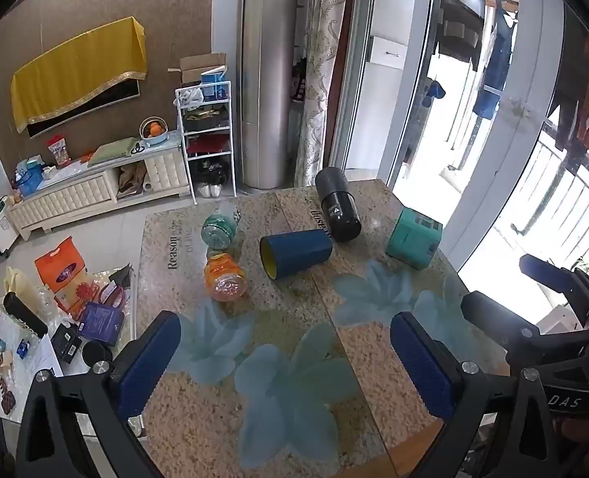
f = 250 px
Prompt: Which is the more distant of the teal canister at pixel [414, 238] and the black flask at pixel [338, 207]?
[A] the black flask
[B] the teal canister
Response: A

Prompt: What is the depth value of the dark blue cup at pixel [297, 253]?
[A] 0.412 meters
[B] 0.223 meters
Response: A

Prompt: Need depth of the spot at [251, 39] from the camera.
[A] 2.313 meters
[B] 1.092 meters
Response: B

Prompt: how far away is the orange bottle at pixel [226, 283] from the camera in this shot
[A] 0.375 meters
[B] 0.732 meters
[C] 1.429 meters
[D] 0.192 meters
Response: A

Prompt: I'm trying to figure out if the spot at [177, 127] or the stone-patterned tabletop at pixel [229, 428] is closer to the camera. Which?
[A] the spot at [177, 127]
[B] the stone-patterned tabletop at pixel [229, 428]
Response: B

